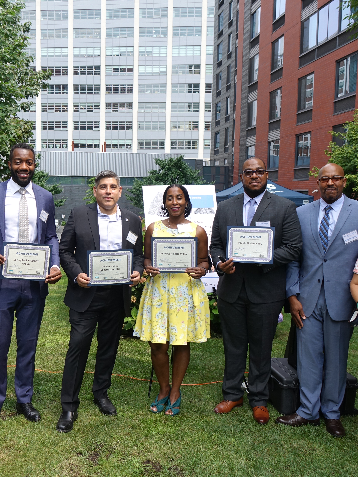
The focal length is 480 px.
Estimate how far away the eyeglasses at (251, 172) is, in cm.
314.0
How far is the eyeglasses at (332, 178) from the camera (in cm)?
306.0
